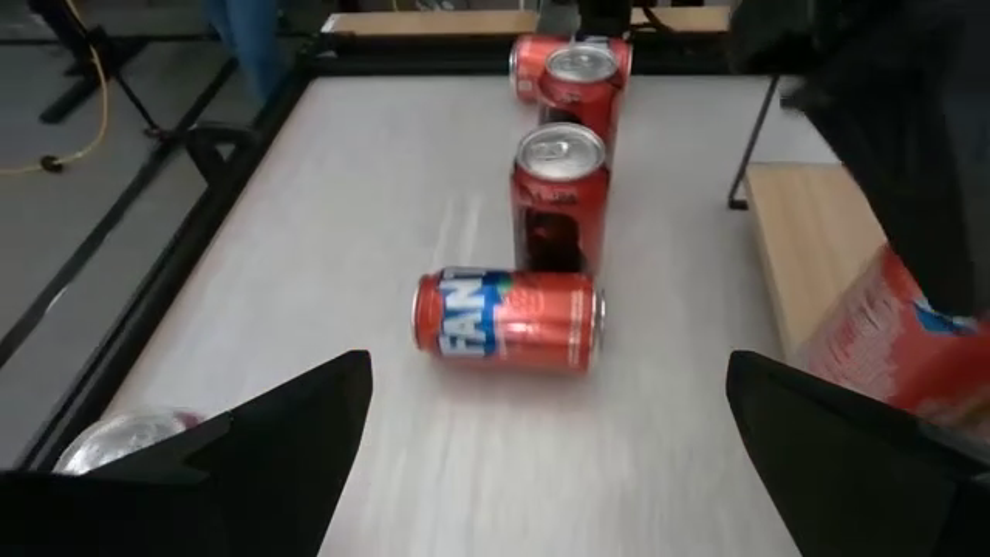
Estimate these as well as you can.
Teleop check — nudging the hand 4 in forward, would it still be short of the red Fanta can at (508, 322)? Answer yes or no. Yes
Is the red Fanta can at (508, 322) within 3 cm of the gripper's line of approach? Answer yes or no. No
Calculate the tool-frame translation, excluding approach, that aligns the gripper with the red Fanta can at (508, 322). 0.2 in to the left, 2.9 in down
